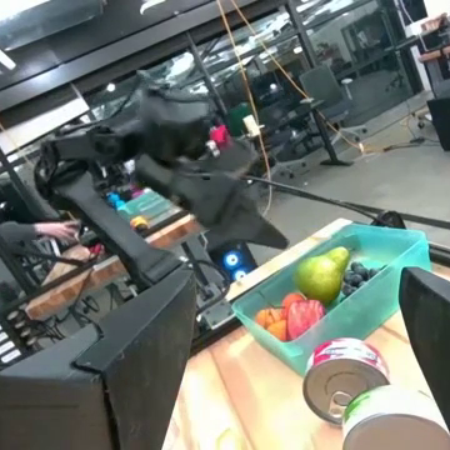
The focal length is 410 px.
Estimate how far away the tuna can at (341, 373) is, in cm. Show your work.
Physical size ≈ 8.6 cm
Edge pixels: (306, 403), (373, 348)
Apparent size = sqrt((373 - 306)^2 + (403 - 348)^2) = 87 px
Distance = focal length * physical size / apparent size = 410 * 8.6 / 87 = 40.5 cm
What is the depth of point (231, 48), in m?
4.656
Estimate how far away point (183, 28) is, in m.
4.545
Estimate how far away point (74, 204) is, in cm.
66.9
